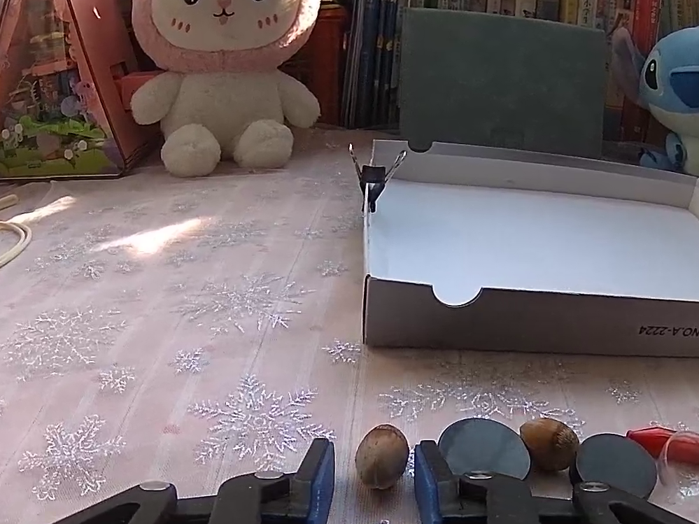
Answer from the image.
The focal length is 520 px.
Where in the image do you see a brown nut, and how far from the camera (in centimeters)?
x=382, y=455, 16.1 centimetres

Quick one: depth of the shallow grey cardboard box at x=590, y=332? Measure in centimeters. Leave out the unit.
22.4

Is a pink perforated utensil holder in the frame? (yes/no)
no

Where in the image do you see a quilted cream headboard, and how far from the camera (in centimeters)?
not in frame

